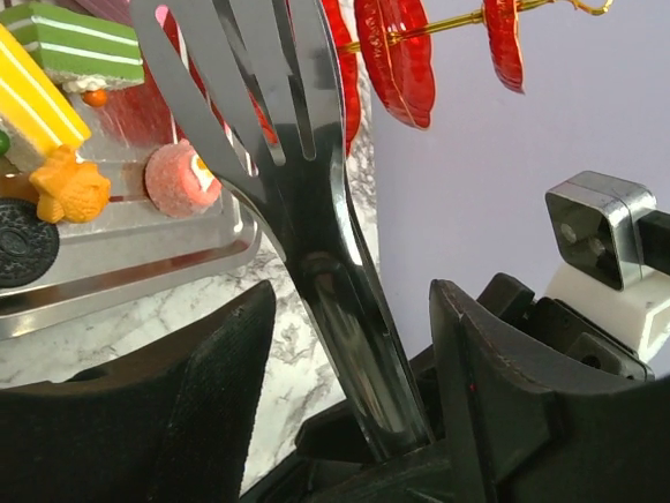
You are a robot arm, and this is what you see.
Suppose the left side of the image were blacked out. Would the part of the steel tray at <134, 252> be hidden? yes
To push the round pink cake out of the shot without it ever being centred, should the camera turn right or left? right
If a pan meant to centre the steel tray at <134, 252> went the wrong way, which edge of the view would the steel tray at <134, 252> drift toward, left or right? left
